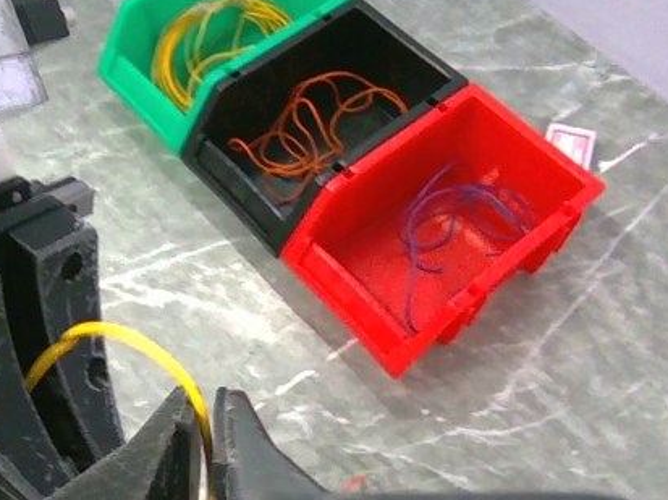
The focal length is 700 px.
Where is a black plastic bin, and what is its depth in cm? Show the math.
Position in the image: (353, 42)
Edges: (218, 194), (402, 30)
Apparent size = √((402 - 218)² + (194 - 30)²) = 246 px
Real size ≈ 18.4 cm
Distance from the camera = focal length × real size / apparent size = 700 × 18.4 / 246 = 52.4 cm
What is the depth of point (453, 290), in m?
0.51
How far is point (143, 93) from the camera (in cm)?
56.2
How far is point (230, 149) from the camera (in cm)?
55.7
